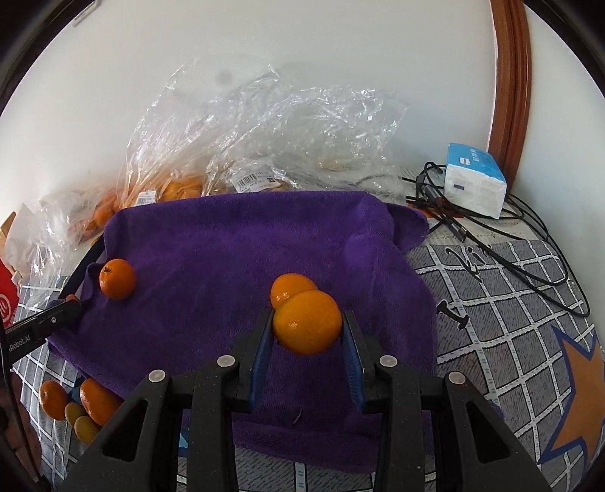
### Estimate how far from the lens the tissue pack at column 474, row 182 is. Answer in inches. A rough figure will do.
9 inches

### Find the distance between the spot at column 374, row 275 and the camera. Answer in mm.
153 millimeters

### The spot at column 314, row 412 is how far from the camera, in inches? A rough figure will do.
5 inches

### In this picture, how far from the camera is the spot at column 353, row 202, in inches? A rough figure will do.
8 inches

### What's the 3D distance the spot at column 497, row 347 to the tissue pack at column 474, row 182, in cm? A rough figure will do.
21 centimeters

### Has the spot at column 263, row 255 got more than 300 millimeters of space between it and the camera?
nope

